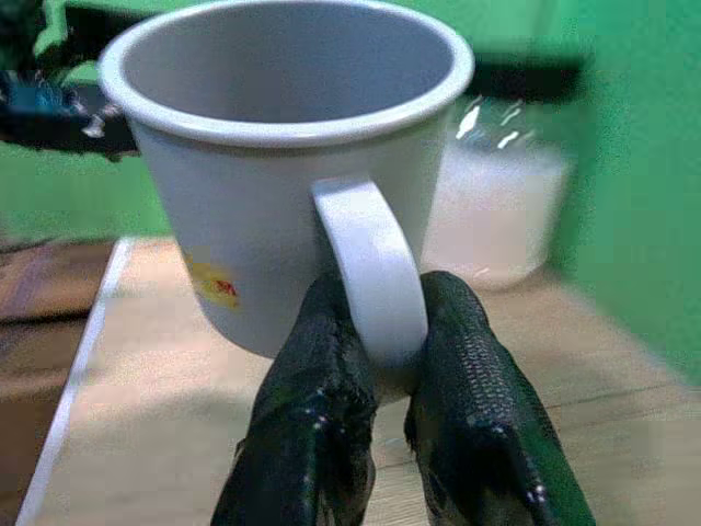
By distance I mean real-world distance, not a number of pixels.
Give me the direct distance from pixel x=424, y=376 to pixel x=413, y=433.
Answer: ~0.012 meters
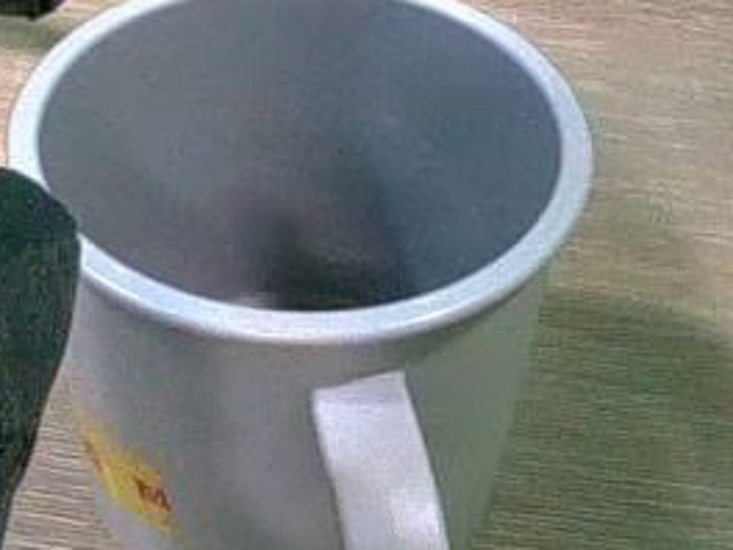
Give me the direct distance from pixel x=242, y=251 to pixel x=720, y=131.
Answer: ~0.140 meters
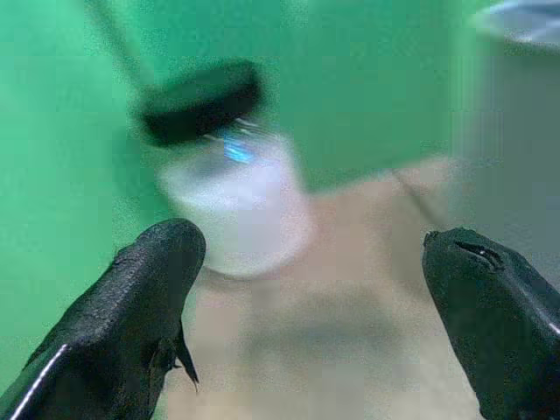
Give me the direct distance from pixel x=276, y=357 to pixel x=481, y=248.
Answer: ~0.205 meters
